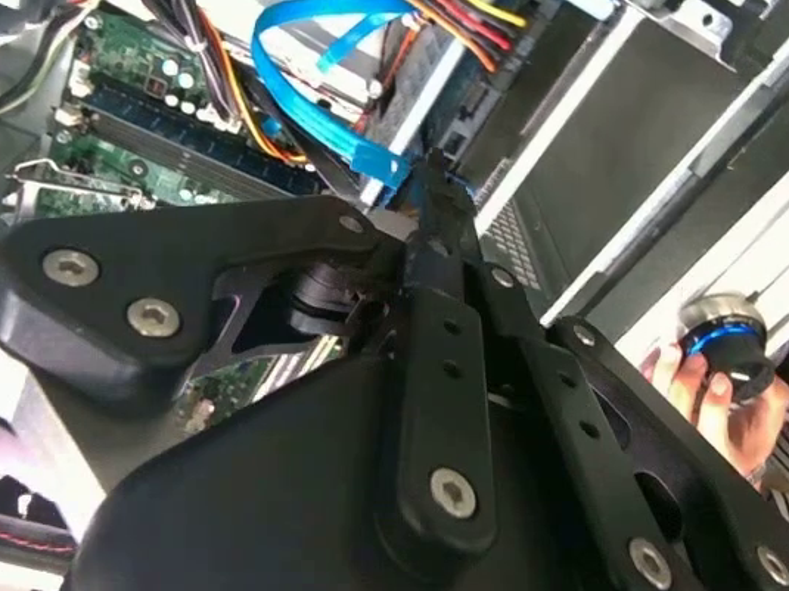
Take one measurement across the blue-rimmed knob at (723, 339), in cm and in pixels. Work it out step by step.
Real span ≈ 7.8 cm
Endpoints: (708, 295), (744, 401)
Apparent span = sqrt((744 - 708)^2 + (401 - 295)^2) = 112 px
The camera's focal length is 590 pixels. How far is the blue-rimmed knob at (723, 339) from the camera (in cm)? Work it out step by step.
Distance = focal length * real span / apparent span = 590 * 7.8 / 112 = 41.1 cm
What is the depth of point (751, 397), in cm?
41.4
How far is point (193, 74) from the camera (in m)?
0.312
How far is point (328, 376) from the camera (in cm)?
8.0
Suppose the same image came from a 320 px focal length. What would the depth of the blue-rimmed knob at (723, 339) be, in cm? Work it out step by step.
Distance = focal length * real span / apparent span = 320 * 7.8 / 112 = 22.3 cm
